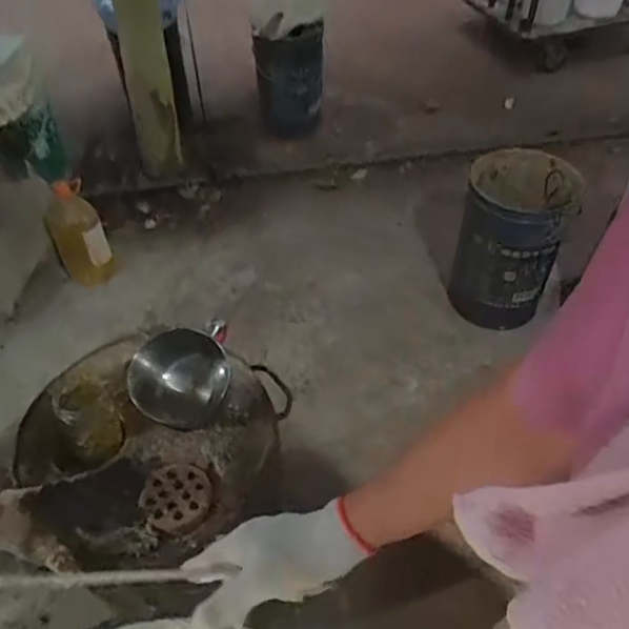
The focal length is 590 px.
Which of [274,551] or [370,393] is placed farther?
[370,393]

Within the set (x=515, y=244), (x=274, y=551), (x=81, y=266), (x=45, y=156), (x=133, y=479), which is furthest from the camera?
(x=45, y=156)

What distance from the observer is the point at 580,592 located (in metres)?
0.240

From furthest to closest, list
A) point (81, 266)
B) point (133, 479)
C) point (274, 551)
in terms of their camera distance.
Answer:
point (81, 266) > point (133, 479) > point (274, 551)

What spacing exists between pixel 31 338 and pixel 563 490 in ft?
5.977

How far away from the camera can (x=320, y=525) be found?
516 mm

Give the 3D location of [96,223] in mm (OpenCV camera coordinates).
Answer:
(-673, -281, 1831)

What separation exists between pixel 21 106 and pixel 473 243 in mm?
1140

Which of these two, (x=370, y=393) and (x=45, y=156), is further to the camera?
(x=45, y=156)

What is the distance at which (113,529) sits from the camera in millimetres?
743

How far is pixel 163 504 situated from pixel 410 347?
1045 millimetres

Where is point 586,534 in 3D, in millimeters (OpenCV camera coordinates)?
(111, 90, 242)

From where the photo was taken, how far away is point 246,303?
1.692m

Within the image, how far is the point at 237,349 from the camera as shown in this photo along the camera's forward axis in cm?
160.0

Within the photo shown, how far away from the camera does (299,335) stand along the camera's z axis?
173.3cm

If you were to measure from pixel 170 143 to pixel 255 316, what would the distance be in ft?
3.078

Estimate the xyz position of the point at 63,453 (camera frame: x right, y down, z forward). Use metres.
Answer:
(-0.359, 0.199, 0.850)

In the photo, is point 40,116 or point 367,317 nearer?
point 367,317

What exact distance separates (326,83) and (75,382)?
1.921m

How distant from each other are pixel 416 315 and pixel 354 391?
0.344m

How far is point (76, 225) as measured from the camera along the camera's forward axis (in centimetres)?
180.3

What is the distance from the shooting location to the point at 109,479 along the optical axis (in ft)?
2.586

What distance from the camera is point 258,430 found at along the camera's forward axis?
2.852 ft
